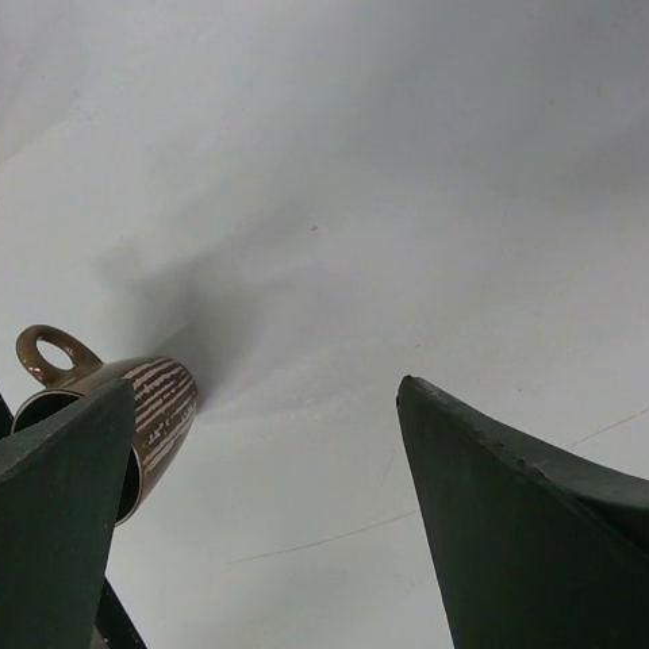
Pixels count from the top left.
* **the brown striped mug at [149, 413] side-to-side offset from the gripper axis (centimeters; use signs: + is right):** -5.2
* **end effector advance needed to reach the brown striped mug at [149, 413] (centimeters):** 3.8
